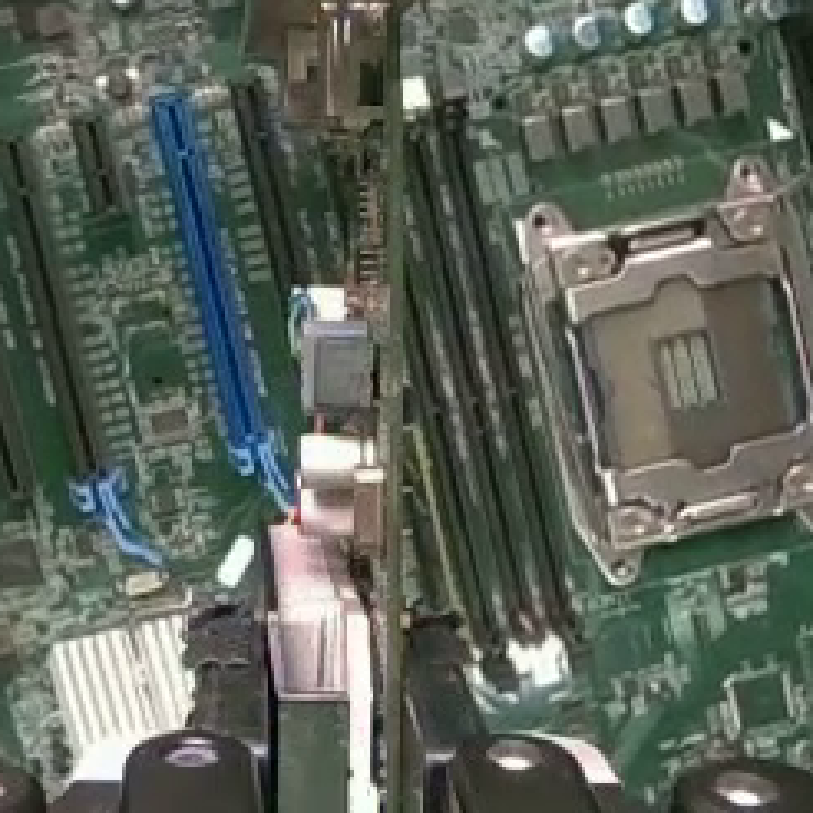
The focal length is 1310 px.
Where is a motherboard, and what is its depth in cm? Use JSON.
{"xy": [38, 229], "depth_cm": 32.7}
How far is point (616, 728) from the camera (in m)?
0.345
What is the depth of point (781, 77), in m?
0.339
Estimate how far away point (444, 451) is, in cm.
33.8
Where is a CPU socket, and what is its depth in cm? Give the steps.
Position in the image: (692, 378)
Edge pixels: (652, 221), (721, 527)
Size in pixels = √((721 - 652)² + (527 - 221)²) = 314 px
Actual size ≈ 8.2 cm
Depth = focal length · actual size / size in pixels = 1310 · 8.2 / 314 = 34.2 cm
